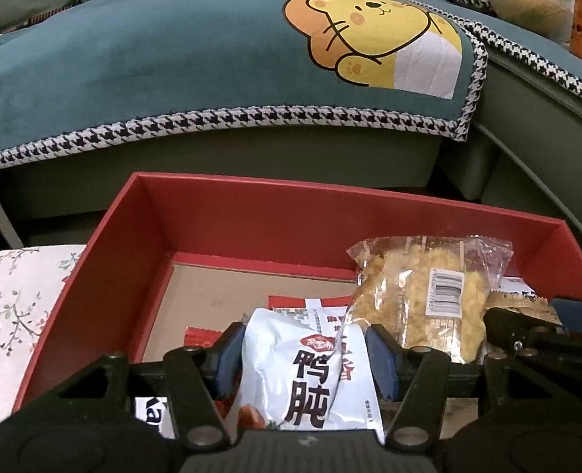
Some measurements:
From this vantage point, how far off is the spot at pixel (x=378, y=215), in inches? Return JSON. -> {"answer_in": 7.8}
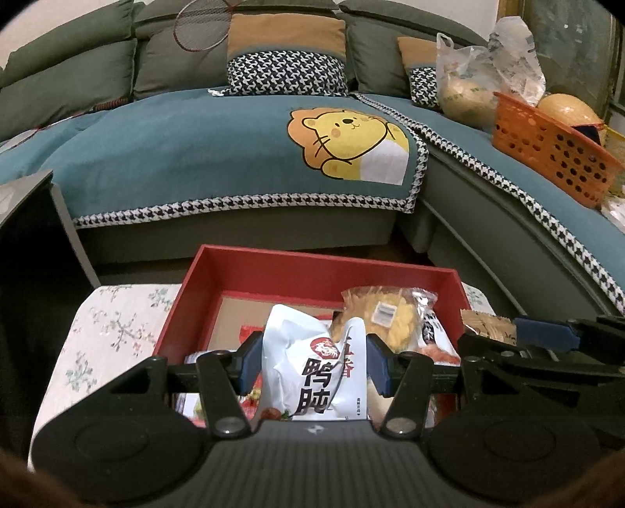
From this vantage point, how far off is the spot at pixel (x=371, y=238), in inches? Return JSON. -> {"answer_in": 25.5}
